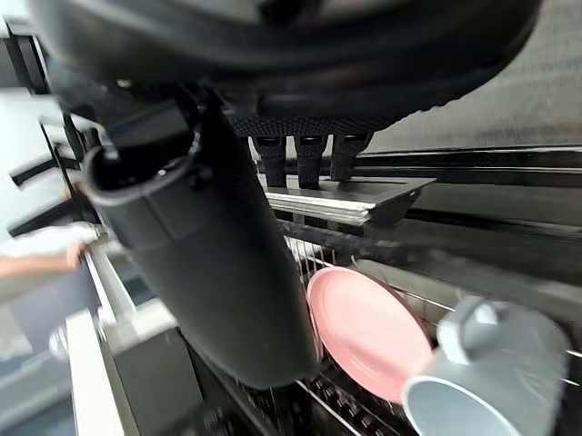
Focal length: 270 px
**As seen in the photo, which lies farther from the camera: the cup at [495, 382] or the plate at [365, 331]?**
plate

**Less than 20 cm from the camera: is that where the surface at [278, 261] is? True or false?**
True

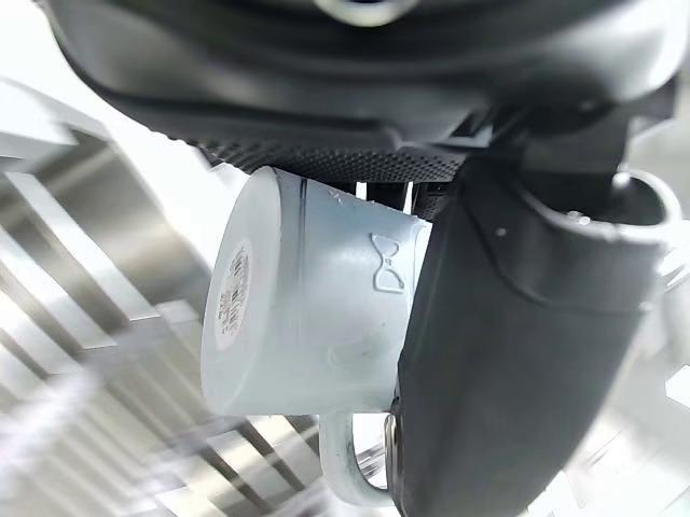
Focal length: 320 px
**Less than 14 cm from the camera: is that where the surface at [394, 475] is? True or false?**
True

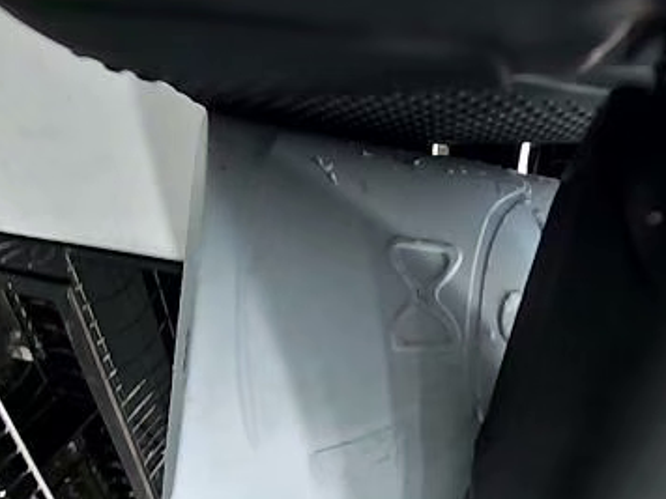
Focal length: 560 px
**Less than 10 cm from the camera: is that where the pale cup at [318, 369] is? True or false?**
True

